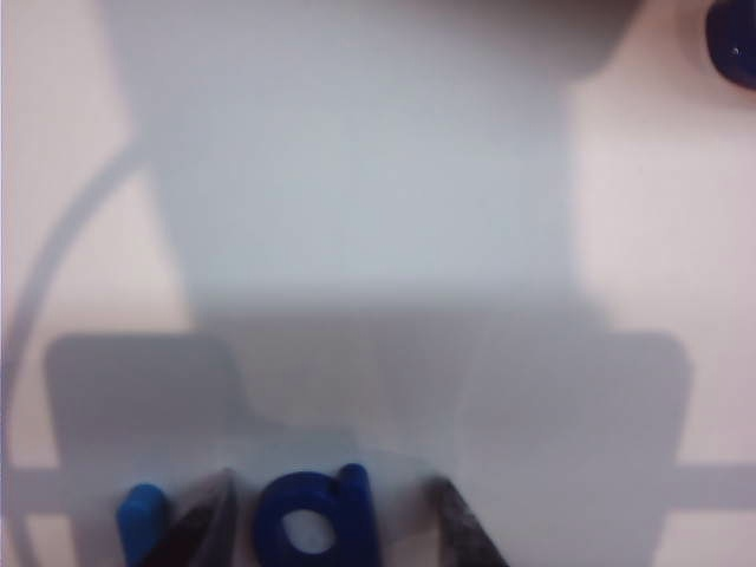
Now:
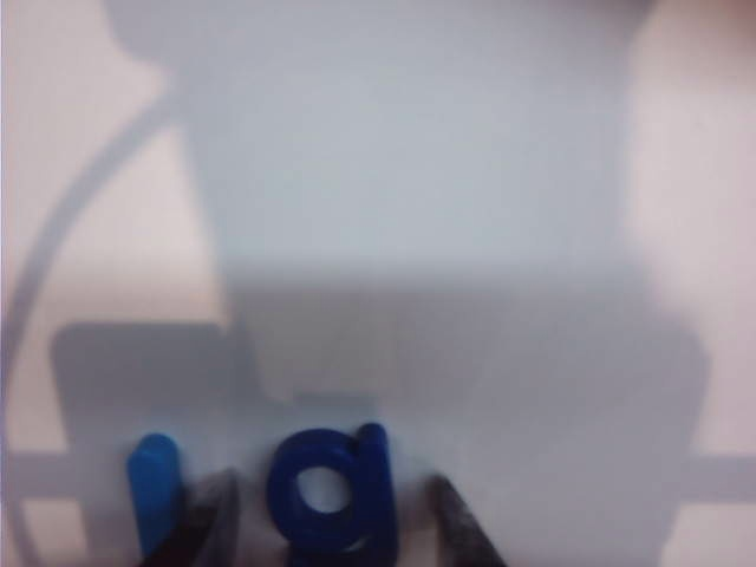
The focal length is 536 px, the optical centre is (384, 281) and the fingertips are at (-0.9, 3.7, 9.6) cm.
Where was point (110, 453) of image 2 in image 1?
[101, 504]
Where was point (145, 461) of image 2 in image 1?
[134, 510]
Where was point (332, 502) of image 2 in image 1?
[316, 543]
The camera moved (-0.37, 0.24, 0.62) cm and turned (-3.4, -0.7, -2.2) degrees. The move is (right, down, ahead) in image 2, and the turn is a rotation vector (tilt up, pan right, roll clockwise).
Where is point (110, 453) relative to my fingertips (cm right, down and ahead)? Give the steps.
Match in image 1: (101, 504)
Lens distortion: small
With the camera's turn undone = (101, 504) rotated by (3.4, 0.7, 2.2) degrees = (108, 456)
Shift in y = 456 - 453 = 3 px, too small to triangulate
Estimated depth ≈ 9.7 cm
Right of the camera = (x - centre x) × depth / focal length = (110 - 384) × 9.7 / 536 = -5.0 cm
Down from the camera = (y - centre y) × depth / focal length = (453 - 281) × 9.7 / 536 = 3.1 cm
From the fingertips = (right, down, depth) - fingertips = (-5.0, 3.1, 9.7) - (-0.9, 3.7, 9.6) = (-4.1, -0.6, 0.1) cm
Would closing now pinch that exact spot? maybe
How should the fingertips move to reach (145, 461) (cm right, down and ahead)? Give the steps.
Match in image 1: (134, 510)
Lens distortion: small
With the camera's turn undone = (134, 510) rotated by (3.4, 0.7, 2.2) degrees = (140, 463)
Shift in x = 140 - 145 = -5 px, too small to triangulate
Estimated depth ≈ 9.2 cm
Right of the camera = (x - centre x) × depth / focal length = (145 - 384) × 9.2 / 536 = -4.1 cm
Down from the camera = (y - centre y) × depth / focal length = (461 - 281) × 9.2 / 536 = 3.1 cm
From the fingertips = (right, down, depth) - fingertips = (-4.1, 3.1, 9.2) - (-0.9, 3.7, 9.6) = (-3.2, -0.6, -0.4) cm
Would closing now pinch that exact spot? maybe
